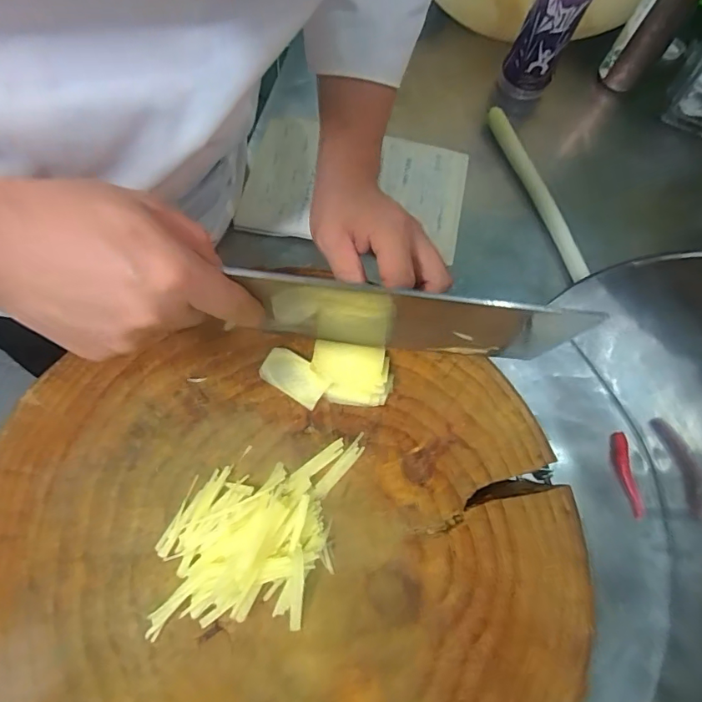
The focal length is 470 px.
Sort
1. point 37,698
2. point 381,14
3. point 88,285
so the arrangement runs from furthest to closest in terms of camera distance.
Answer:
point 381,14
point 37,698
point 88,285

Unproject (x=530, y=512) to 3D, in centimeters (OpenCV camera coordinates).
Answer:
(12.3, 11.0, 34.1)

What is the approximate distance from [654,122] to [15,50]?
75.4cm

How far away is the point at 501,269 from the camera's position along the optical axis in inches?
22.70

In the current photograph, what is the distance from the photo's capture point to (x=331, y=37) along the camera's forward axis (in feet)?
1.141

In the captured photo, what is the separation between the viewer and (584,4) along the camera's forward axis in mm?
523

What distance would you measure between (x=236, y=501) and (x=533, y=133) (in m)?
0.658

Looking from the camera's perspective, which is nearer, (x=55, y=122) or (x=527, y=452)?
(x=55, y=122)

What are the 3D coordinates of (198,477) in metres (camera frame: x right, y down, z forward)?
(-0.107, 0.086, 0.332)

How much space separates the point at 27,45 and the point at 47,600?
314 millimetres

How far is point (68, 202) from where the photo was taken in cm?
20.8

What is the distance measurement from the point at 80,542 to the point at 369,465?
19.7 cm

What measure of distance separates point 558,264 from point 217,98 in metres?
0.434

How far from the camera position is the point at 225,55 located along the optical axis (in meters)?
0.245

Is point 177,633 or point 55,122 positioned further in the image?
point 177,633

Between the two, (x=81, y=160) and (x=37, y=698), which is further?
(x=37, y=698)

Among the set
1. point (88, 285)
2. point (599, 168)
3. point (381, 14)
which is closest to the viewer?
point (88, 285)

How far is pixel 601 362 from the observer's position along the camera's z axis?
0.508 meters

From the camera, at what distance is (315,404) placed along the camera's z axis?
35.0 cm

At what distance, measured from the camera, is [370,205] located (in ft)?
1.094

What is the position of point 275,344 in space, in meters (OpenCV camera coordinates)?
(-0.059, -0.006, 0.368)

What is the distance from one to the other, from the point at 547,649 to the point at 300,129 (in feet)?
1.841

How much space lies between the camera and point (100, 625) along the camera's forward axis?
298 millimetres
